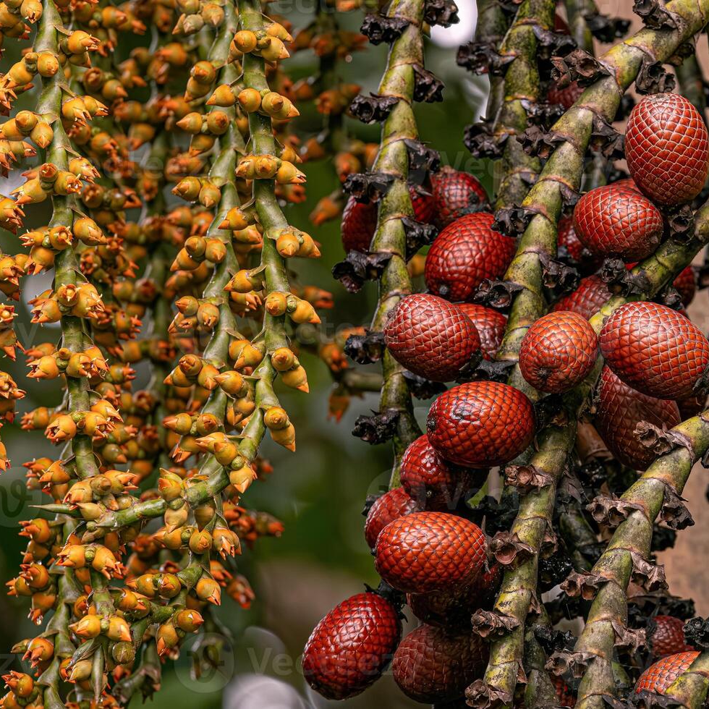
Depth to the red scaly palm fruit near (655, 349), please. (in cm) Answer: About 77.3 centimeters
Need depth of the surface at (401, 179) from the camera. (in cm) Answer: About 89.7 centimeters
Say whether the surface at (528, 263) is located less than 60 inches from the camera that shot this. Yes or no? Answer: Yes
